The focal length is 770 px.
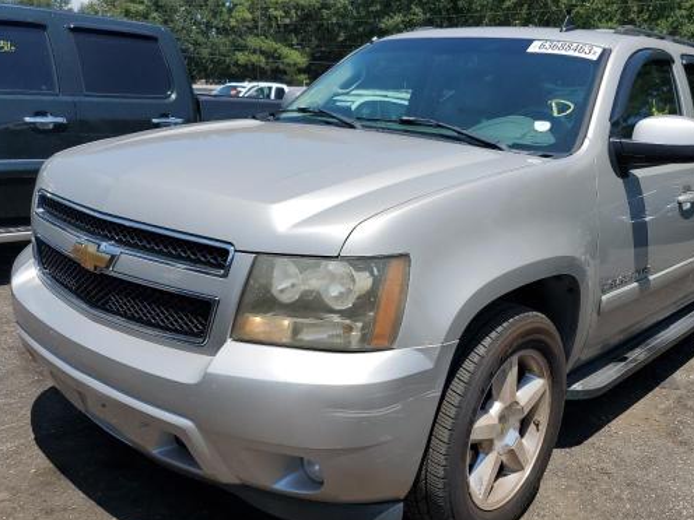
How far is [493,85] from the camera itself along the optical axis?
11.0ft

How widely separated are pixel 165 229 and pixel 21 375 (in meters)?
2.21

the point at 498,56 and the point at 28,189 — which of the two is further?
the point at 28,189

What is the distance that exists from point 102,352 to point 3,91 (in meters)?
3.80

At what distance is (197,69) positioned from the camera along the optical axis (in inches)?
2807

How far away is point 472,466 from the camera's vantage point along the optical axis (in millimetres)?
2600

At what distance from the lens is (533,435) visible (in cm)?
285

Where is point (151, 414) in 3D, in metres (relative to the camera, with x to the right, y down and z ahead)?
(-0.57, 0.46, 2.27)

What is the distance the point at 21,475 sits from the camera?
10.0 ft

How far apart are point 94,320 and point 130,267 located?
0.28m

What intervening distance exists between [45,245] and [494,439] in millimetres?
1809

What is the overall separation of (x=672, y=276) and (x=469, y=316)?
1893mm

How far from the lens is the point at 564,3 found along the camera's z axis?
3856 cm

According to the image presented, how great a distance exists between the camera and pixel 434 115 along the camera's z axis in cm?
338

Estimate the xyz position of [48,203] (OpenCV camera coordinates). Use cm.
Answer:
(-111, -21, 293)

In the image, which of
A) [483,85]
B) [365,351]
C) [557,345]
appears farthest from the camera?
[483,85]

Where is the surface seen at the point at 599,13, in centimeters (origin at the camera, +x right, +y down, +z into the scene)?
(1193, -1166, 3608)

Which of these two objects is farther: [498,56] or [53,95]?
[53,95]

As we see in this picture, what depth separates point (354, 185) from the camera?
237 cm

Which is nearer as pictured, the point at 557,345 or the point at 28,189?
the point at 557,345

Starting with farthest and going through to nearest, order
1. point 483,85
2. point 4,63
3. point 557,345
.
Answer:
point 4,63
point 483,85
point 557,345

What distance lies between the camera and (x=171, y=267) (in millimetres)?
2291

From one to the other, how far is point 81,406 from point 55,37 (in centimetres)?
402
